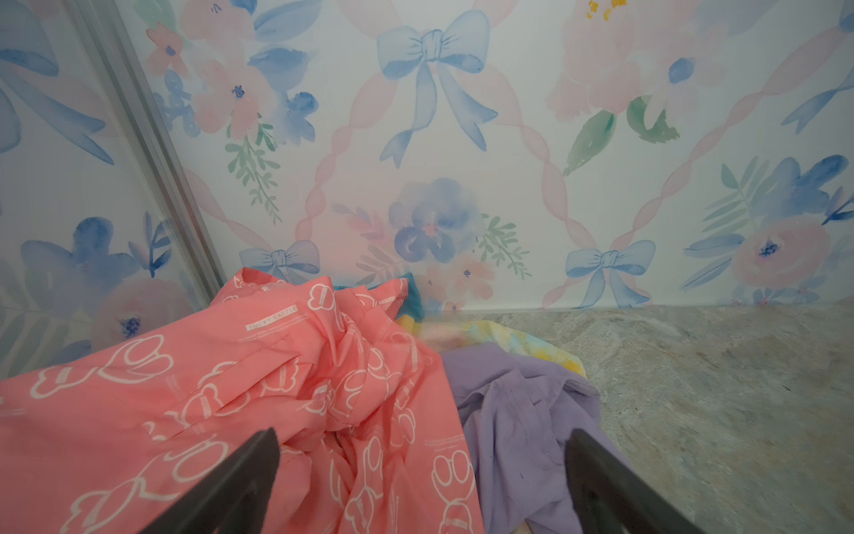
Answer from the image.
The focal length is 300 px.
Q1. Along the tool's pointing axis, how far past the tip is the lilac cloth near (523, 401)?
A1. 16.2 centimetres

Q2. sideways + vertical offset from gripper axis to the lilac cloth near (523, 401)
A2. 11.1 centimetres right, 16.5 centimetres down

